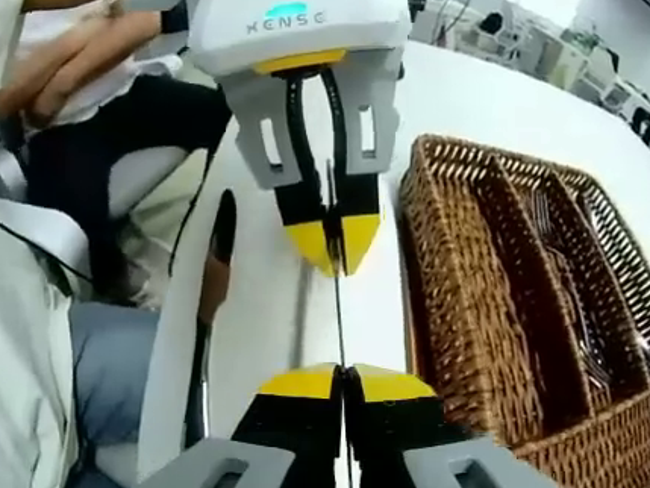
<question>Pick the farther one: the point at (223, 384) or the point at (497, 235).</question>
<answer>Farther: the point at (497, 235)</answer>
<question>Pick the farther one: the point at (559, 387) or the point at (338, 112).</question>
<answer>Farther: the point at (559, 387)</answer>
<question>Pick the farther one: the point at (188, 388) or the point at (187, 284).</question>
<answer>Farther: the point at (187, 284)</answer>
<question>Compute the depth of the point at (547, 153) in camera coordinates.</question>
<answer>The camera is 0.40m from the point at (547, 153).</answer>
